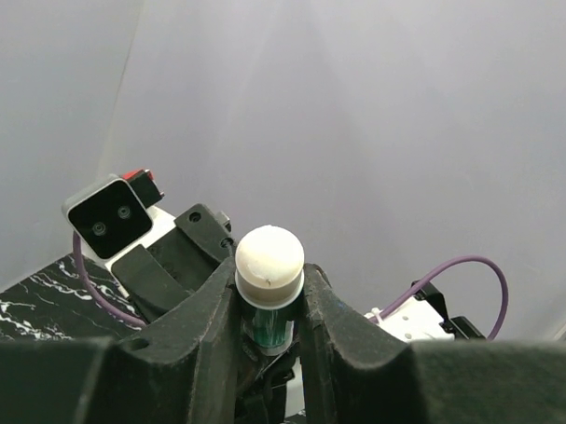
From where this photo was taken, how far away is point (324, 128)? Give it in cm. Somewhere near 75.3 centimetres.
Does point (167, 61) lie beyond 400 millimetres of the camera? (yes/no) Yes
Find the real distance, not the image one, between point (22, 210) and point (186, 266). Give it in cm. 61.0 centimetres
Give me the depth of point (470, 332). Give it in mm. It's 395 millimetres away.
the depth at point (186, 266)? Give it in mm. It's 237 millimetres away.
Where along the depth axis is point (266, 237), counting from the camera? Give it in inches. Looks like 4.1 inches.
